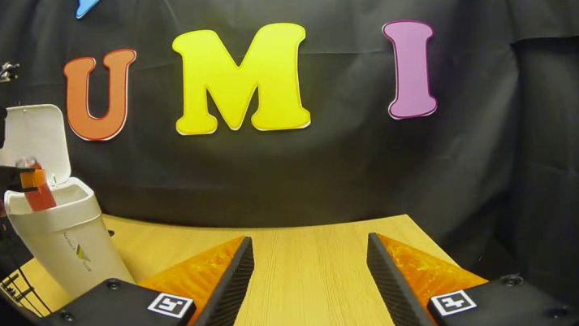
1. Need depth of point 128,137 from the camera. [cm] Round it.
66
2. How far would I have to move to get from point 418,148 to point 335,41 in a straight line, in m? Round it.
0.43
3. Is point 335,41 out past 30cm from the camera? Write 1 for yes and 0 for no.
1
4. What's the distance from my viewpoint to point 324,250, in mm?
668
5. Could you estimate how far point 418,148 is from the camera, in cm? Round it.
71
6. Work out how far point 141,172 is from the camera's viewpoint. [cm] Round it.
70
